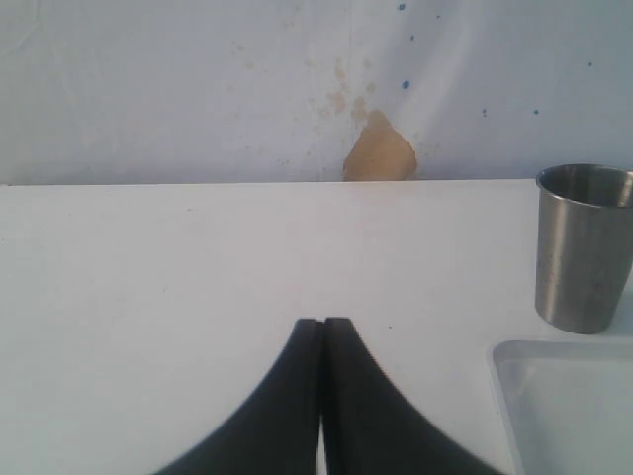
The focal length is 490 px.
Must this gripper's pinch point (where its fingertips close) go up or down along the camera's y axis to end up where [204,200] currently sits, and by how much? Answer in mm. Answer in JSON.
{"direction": "up", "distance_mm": 54}

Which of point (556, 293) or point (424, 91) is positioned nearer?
point (556, 293)

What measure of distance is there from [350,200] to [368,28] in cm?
23.6

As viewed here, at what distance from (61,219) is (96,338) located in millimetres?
294

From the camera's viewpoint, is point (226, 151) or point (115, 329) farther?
point (226, 151)

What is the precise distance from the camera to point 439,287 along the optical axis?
482 mm

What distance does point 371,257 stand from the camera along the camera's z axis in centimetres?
53.8

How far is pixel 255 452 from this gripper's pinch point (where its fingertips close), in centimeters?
5.7

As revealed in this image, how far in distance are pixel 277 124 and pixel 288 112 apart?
0.03 m

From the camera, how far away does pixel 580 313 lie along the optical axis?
40.3 centimetres

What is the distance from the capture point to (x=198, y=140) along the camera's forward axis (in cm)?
75.1

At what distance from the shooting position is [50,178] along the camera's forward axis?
79.4cm

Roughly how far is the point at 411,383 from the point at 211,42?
1.754 ft

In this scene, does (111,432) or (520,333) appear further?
(520,333)

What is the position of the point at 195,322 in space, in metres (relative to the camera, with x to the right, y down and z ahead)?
(-0.109, 0.097, 0.445)

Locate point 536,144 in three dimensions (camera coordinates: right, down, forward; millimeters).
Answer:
(325, -104, 721)

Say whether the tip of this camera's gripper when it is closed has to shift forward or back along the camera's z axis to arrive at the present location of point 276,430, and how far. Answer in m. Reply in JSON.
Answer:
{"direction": "back", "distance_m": 0.050}

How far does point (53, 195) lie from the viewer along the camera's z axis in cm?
73.6

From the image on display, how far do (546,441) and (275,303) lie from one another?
248mm

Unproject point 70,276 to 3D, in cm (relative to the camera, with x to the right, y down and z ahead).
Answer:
(-26.1, 6.5, 52.5)

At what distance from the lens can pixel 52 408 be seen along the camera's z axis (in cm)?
36.0

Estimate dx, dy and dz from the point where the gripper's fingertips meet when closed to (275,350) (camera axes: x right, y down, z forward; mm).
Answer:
(-35, 81, 288)

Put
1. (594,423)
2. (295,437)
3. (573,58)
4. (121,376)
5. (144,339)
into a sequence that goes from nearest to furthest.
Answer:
(295,437)
(594,423)
(121,376)
(144,339)
(573,58)

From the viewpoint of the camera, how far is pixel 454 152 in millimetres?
736

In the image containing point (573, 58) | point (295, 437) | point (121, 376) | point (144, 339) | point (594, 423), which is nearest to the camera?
point (295, 437)

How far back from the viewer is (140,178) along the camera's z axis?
0.79 meters

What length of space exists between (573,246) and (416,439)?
1.171ft
